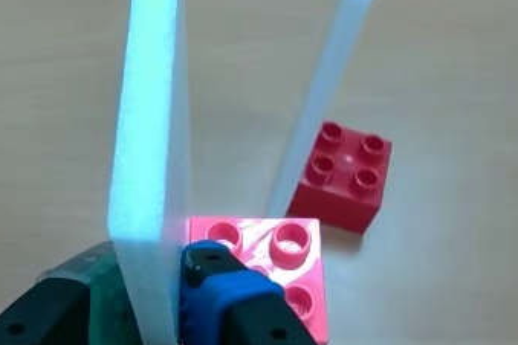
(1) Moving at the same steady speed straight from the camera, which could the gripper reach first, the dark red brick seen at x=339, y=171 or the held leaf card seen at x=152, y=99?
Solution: the held leaf card
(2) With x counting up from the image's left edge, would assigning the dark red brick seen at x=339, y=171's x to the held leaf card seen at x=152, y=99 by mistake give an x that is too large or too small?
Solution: too large
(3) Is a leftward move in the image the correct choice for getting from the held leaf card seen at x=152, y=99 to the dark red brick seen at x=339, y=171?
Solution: no
